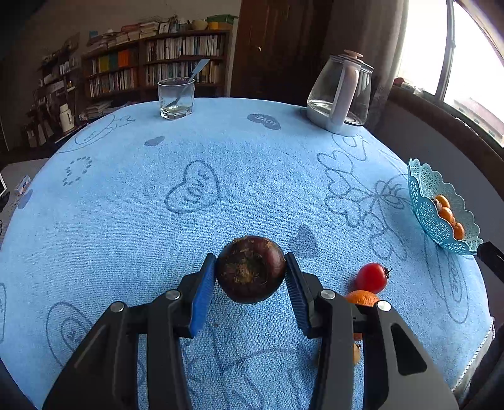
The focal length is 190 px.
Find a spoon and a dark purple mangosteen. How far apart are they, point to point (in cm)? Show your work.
Spoon: at (175, 98), depth ≈ 30.9 cm
Dark purple mangosteen: at (250, 273), depth ≈ 10.3 cm
Offset in the image plane ≈ 28.4 cm
Depth offset = 30.9 - 10.3 = 20.6 cm
Distance = √(offset in the image plane² + depth offset²) = √(28.4² + 20.6²) = 35.1 cm
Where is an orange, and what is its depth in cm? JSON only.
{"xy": [362, 298], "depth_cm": 10.9}
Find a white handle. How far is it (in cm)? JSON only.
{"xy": [340, 95], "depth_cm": 28.9}
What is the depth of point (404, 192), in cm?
26.8
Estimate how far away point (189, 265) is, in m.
0.142
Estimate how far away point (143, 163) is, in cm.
21.8
